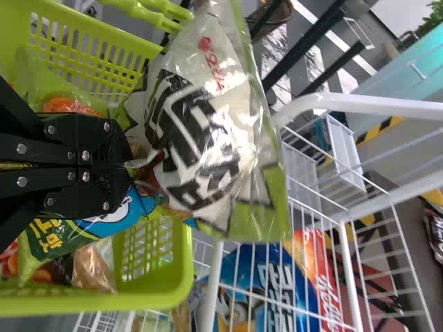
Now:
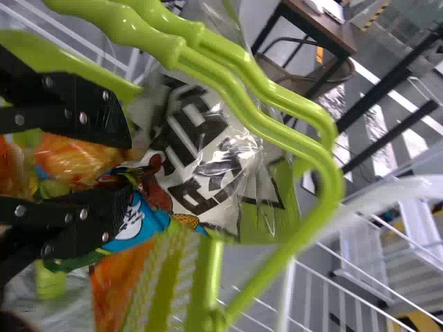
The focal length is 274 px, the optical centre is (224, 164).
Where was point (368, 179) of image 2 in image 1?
[307, 119]
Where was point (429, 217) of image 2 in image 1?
[353, 146]
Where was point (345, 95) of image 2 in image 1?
[287, 38]
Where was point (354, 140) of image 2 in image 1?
[295, 82]
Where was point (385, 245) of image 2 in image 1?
[319, 175]
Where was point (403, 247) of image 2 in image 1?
[331, 174]
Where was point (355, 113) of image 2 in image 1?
[295, 55]
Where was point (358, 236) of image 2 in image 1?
[297, 168]
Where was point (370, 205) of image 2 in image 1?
[283, 118]
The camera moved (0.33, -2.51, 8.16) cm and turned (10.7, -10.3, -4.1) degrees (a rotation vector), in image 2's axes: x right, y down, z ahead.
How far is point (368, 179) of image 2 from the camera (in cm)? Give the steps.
Match in image 1: (307, 119)
Lens distortion: small
Without the rotation = (307, 119) rotated by (-10.7, 10.3, 4.1) degrees = (365, 177)
Shift in x = 365 - 368 = -3 px, too small to triangulate
Depth ≈ 248.1 cm
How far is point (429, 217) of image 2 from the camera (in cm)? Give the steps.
Match in image 1: (353, 146)
Lens distortion: small
Without the rotation = (353, 146) rotated by (-10.7, 10.3, 4.1) degrees = (420, 211)
Shift in x = 420 - 429 = -9 px, too small to triangulate
Depth ≈ 157.9 cm
